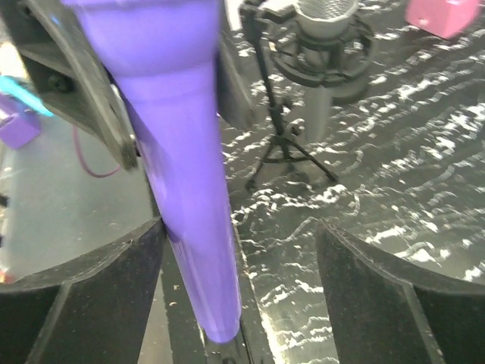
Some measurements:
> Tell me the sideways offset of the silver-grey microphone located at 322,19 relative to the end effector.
6.3 centimeters to the right
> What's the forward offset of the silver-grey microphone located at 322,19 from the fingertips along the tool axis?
16.4 centimeters
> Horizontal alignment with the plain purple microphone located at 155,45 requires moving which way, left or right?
Left
